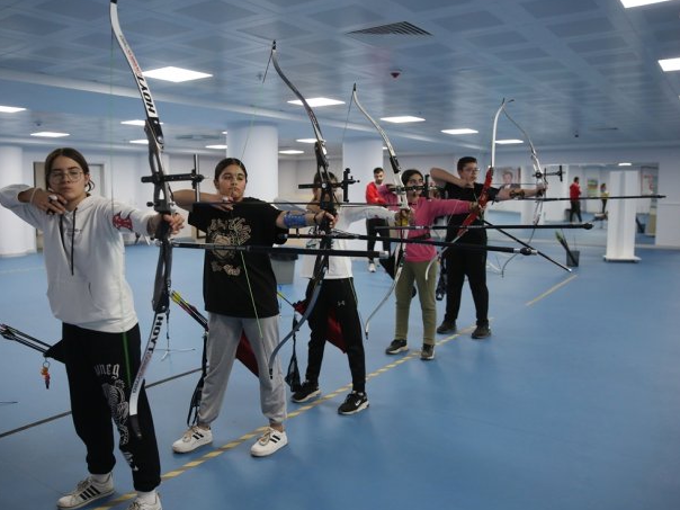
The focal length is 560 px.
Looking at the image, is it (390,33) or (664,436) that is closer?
(664,436)

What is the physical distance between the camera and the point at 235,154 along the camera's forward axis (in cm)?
865

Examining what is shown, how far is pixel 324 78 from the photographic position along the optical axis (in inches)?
228

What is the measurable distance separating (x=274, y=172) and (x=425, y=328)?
5210 millimetres

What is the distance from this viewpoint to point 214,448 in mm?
2752

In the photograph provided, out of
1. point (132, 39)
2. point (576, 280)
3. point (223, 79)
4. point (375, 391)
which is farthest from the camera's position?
point (576, 280)

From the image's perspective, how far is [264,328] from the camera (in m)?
2.51

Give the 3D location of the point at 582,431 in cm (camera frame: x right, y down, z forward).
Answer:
(128, 93, 301)

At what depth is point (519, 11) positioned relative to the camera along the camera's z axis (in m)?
3.79

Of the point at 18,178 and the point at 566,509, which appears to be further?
the point at 18,178

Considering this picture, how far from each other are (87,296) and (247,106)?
615cm

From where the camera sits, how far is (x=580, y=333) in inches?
202

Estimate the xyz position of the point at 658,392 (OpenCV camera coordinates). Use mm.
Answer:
(2004, 867, 3611)

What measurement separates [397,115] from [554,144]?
6.94 meters

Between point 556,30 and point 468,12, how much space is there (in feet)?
2.90

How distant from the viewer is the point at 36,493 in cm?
233

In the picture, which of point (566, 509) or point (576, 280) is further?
point (576, 280)

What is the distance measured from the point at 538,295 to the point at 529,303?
581 mm

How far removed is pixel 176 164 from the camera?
51.3 ft

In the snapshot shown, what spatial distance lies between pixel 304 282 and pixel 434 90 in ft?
10.2

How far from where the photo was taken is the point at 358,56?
4.90 metres

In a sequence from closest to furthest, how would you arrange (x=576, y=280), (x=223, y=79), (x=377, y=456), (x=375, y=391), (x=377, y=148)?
(x=377, y=456) → (x=375, y=391) → (x=223, y=79) → (x=576, y=280) → (x=377, y=148)

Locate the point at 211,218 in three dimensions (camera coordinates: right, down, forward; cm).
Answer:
(-58, -16, 252)
